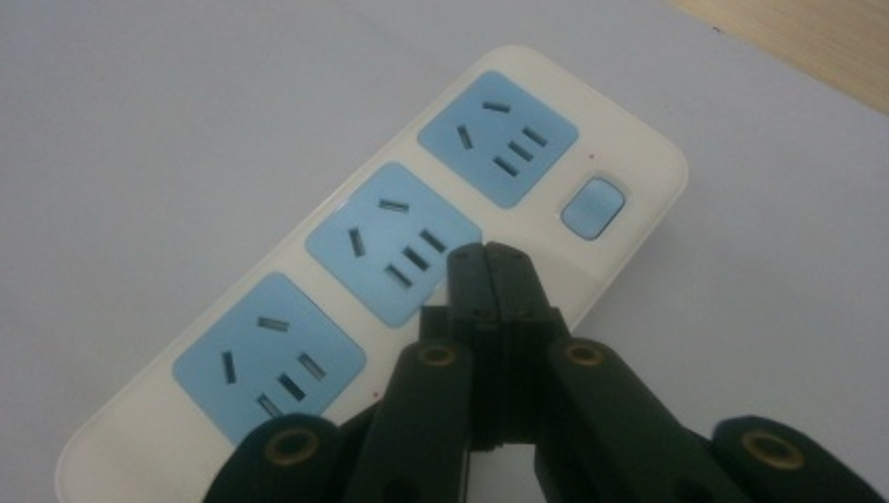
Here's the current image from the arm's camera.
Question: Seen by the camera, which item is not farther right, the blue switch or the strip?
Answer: the strip

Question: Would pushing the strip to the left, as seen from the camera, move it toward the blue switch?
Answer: no

